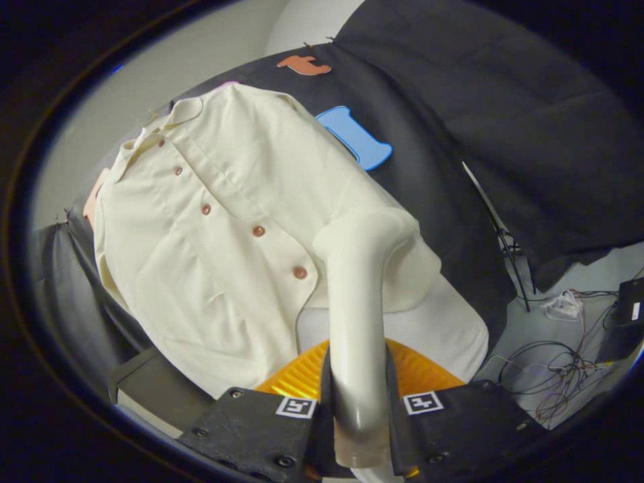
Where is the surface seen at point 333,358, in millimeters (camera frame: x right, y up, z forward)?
(3, -74, 106)

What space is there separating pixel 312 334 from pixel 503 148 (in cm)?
83.3

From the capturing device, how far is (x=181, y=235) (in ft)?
0.797

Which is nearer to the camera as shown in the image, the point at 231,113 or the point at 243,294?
the point at 243,294

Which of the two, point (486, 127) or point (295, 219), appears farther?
point (486, 127)

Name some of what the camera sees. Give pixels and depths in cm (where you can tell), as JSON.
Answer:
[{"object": "cream button-front shirt", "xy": [207, 221], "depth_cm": 24.6}, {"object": "cream plastic garment steamer", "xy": [358, 315], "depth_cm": 11.5}, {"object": "cables", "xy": [549, 376]}]

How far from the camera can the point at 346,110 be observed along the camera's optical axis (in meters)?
0.645

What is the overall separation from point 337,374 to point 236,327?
16.9 cm

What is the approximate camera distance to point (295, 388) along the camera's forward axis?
3.23 inches

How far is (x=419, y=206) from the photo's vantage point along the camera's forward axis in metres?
0.624

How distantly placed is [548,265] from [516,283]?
27.9 centimetres

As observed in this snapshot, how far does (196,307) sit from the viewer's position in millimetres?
224

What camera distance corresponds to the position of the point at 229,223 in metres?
0.243

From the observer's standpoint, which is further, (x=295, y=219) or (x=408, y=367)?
(x=295, y=219)

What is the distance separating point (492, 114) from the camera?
44.6 centimetres

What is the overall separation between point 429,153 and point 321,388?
763 mm

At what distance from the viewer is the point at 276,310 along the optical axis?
225 mm

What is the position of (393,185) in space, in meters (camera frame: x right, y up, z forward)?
(0.215, 0.202, 0.635)
